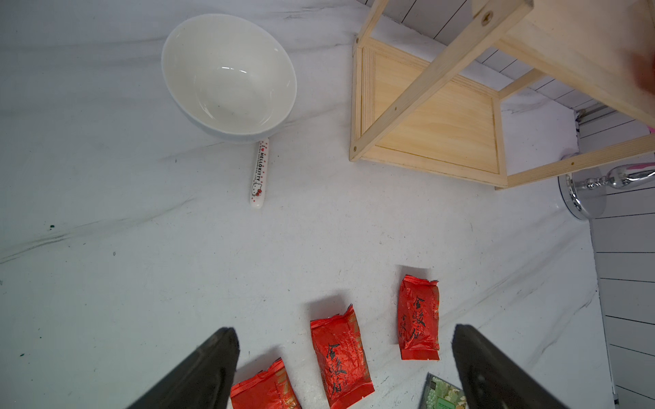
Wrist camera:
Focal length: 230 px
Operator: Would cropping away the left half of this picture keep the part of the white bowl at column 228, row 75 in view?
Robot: no
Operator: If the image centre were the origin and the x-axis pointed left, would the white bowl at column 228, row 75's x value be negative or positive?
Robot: positive
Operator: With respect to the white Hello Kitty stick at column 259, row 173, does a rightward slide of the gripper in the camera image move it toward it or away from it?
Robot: away from it
